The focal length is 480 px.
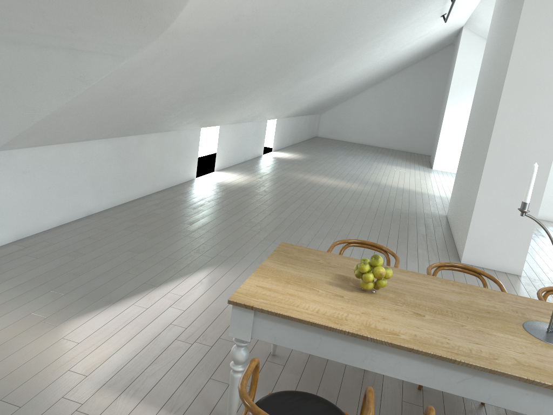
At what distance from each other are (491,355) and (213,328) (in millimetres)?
2053

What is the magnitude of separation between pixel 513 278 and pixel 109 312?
4.59 m

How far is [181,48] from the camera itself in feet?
13.2

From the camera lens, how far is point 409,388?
10.5ft

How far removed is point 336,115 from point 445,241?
41.7 feet

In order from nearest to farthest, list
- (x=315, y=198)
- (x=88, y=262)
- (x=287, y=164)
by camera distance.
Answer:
(x=88, y=262)
(x=315, y=198)
(x=287, y=164)

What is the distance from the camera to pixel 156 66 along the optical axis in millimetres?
4147

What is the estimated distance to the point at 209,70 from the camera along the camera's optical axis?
16.7ft

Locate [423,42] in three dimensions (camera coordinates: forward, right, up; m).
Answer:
(12.66, 3.88, 3.97)

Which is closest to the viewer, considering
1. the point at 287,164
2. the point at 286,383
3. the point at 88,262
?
the point at 286,383

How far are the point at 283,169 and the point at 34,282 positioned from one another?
7273 mm

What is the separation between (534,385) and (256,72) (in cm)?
510

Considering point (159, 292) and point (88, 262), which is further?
point (88, 262)

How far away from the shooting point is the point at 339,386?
3108 mm

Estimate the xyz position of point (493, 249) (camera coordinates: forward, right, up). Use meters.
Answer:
(5.85, 2.66, -0.69)

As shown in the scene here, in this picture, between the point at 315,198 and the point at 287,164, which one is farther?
the point at 287,164

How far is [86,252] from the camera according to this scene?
4645mm

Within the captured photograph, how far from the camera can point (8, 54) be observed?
3.99 meters

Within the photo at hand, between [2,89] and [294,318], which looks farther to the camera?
[2,89]

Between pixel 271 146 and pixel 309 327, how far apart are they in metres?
21.8

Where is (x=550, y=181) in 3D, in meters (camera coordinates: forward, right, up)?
(9.17, 5.25, 0.23)

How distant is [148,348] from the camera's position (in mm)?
3211

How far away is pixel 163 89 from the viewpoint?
4.94m
